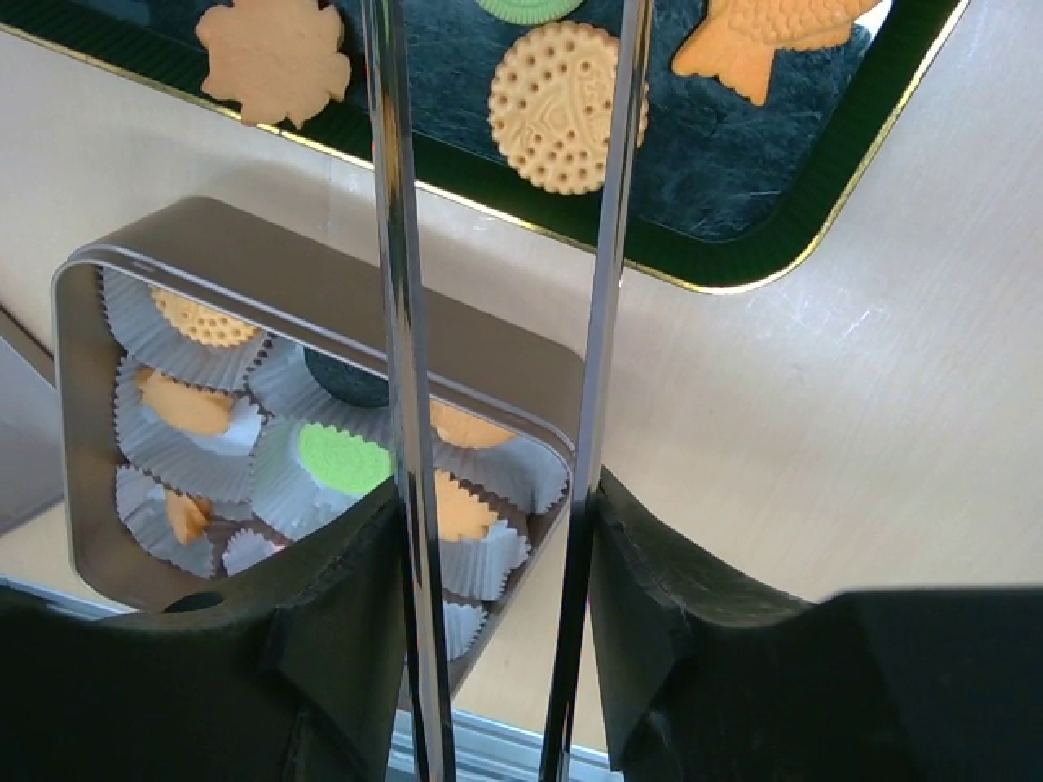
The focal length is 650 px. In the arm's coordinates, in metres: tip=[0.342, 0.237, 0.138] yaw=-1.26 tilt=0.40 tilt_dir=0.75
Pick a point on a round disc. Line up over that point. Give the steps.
Round disc: at (567, 85)
Spot straight below the gripper: (561, 308)
Error right in the image ≈ 0.004 m
Error up in the image ≈ 0.077 m
Image right, in the arm's axes = (cos(yaw), sin(yaw)) = (cos(-1.26), sin(-1.26)) = (0.306, -0.952)
Image up, in the arm's axes = (-sin(yaw), cos(yaw)) = (0.952, 0.306)
Move = error right * image right + error up * image up = 0.004 * (0.306, -0.952) + 0.077 * (0.952, 0.306) = (0.075, 0.020) m
Target = tip + move = (0.342, 0.237) + (0.075, 0.020) = (0.417, 0.257) m
Distance to move = sqrt(0.075^2 + 0.020^2) = 0.078 m
Lined up before the move (within 0.02 m)? 0.078 >= 0.02, so no
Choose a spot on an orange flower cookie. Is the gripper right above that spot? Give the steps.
Orange flower cookie: at (274, 57)
Spot straight below the gripper: (561, 308)
Error right in the image ≈ -0.082 m
Error up in the image ≈ 0.085 m
Image right, in the arm's axes = (cos(yaw), sin(yaw)) = (cos(-1.26), sin(-1.26)) = (0.306, -0.952)
Image up, in the arm's axes = (-sin(yaw), cos(yaw)) = (0.952, 0.306)
Move = error right * image right + error up * image up = -0.082 * (0.306, -0.952) + 0.085 * (0.952, 0.306) = (0.056, 0.104) m
Target = tip + move = (0.342, 0.237) + (0.056, 0.104) = (0.398, 0.341) m
Distance to move = sqrt(0.056^2 + 0.104^2) = 0.118 m
Lined up (within 0.02 m)? 0.118 >= 0.02, so no
